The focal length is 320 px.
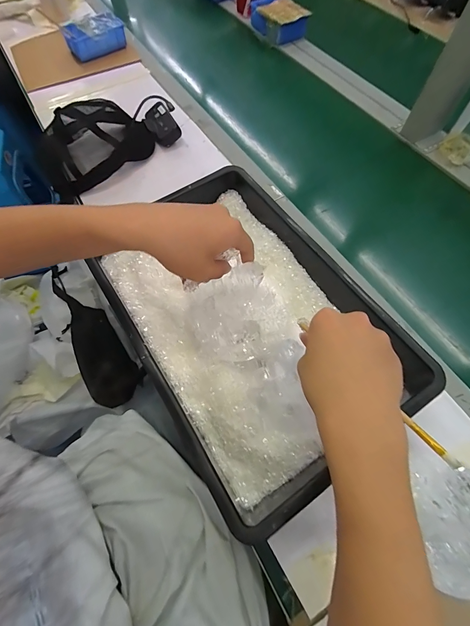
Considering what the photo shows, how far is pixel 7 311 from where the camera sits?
839 millimetres

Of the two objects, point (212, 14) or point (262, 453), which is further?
point (212, 14)

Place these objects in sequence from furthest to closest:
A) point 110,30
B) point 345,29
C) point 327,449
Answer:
point 345,29
point 110,30
point 327,449

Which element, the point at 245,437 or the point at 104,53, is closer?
the point at 245,437

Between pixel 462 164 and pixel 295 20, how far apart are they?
0.553 meters

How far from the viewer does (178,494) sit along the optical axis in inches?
17.89

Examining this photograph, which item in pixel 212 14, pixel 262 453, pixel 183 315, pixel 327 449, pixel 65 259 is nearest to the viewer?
pixel 327 449

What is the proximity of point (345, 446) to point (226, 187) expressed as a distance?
1.342 ft

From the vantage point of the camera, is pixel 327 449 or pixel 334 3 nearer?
pixel 327 449

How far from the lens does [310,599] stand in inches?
13.94

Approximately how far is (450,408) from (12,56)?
132.1cm

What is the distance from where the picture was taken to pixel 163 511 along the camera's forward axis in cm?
43.4

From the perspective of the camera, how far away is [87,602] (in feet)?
0.980

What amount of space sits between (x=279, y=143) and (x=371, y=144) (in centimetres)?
47.4

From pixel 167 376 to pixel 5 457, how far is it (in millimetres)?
179

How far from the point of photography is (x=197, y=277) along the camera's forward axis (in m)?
0.323

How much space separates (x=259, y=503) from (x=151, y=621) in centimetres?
17.5

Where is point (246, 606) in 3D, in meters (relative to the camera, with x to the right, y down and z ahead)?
(0.013, 0.362, 0.421)

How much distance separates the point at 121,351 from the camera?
0.792 metres

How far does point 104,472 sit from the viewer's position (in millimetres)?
437

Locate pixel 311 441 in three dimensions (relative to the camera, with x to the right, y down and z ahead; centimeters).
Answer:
(8.6, 14.6, 38.1)

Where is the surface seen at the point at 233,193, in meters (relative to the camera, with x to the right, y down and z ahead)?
(-0.004, -0.199, 0.507)

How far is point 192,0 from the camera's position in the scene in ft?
3.442
